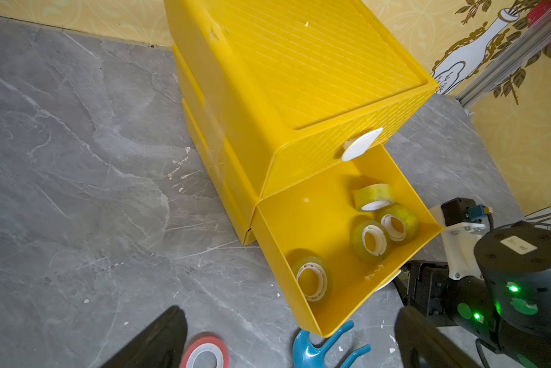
In reality, the yellow-green tape roll at pixel 373,196 is 4.7 cm wide.
